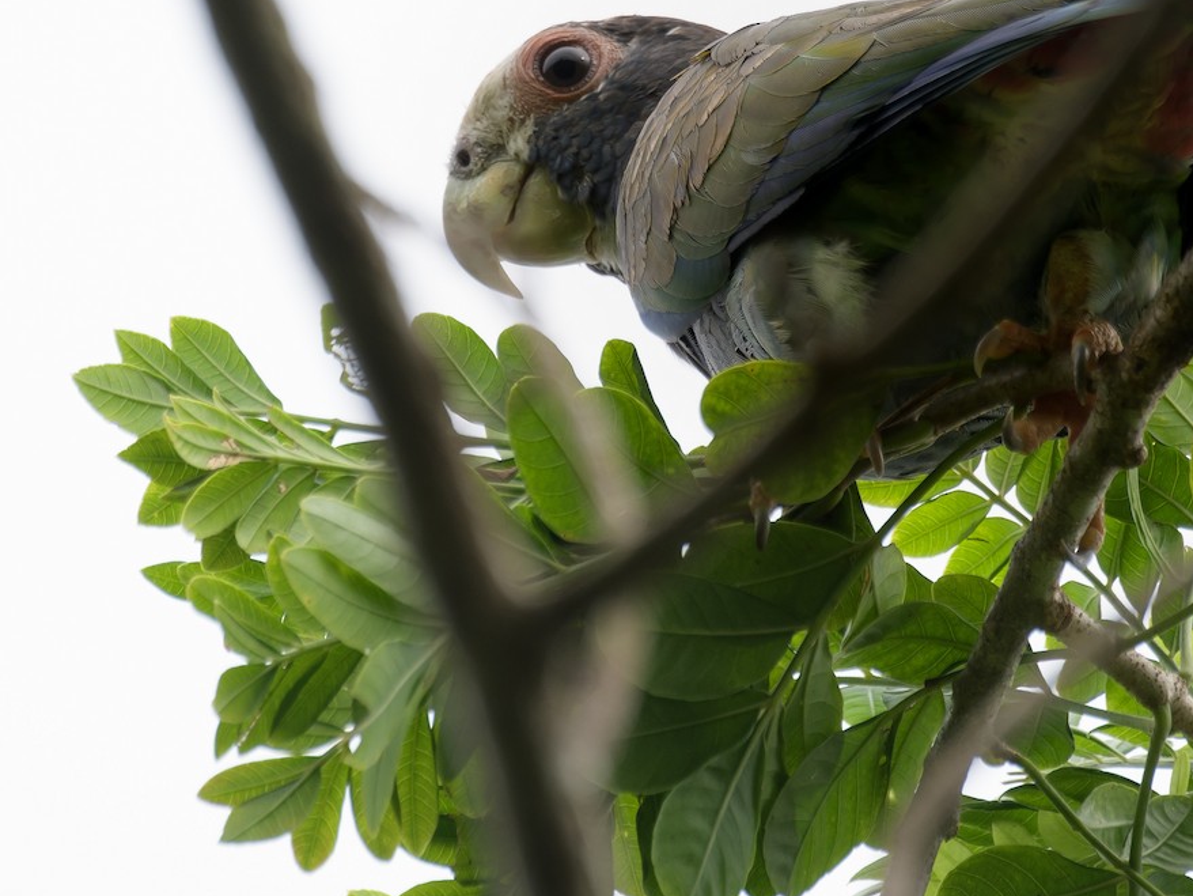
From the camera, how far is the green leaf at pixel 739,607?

About 53.3 centimeters from the camera.

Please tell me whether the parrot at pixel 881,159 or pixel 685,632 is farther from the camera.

The more distant is the parrot at pixel 881,159.

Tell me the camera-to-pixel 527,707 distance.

Close to 35.1 centimeters.

